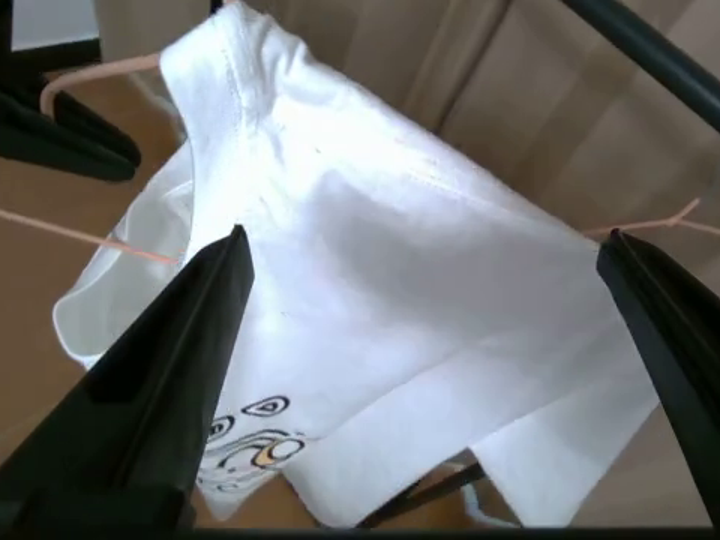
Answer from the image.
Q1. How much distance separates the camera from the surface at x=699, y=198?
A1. About 57.9 centimeters.

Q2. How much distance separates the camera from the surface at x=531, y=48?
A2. About 64.4 centimeters.

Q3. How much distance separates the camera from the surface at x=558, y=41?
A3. About 61.5 centimeters.

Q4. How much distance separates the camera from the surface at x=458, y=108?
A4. About 76.6 centimeters.

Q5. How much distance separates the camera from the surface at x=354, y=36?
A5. About 85.8 centimeters.

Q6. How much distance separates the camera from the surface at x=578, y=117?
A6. About 64.3 centimeters.

